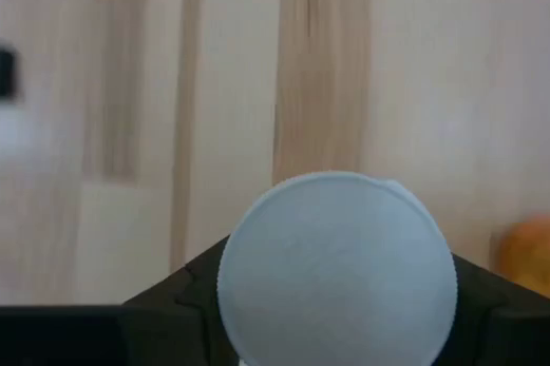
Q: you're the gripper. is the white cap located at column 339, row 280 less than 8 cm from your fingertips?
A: Yes.
